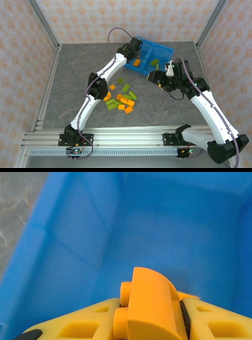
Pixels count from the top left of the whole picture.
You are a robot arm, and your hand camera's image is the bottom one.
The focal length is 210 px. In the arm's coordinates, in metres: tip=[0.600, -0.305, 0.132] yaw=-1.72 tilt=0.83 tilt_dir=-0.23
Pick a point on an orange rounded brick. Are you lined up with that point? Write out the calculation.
Orange rounded brick: at (147, 291)
Where the gripper would land, going straight down: (152, 308)
Error right in the picture ≈ -0.003 m
Error up in the picture ≈ 0.006 m
Picture right, in the arm's axes = (cos(yaw), sin(yaw)) = (cos(-1.72), sin(-1.72)) = (-0.149, -0.989)
Picture up, in the arm's axes = (-sin(yaw), cos(yaw)) = (0.989, -0.149)
Move = error right × picture right + error up × picture up = -0.003 × (-0.149, -0.989) + 0.006 × (0.989, -0.149) = (0.006, 0.002) m
Target = tip + move = (0.600, -0.305) + (0.006, 0.002) = (0.606, -0.303) m
Length of the move = √(0.006² + 0.002²) = 0.006 m
Lined up (within 0.02 m)? 0.006 < 0.02, so yes
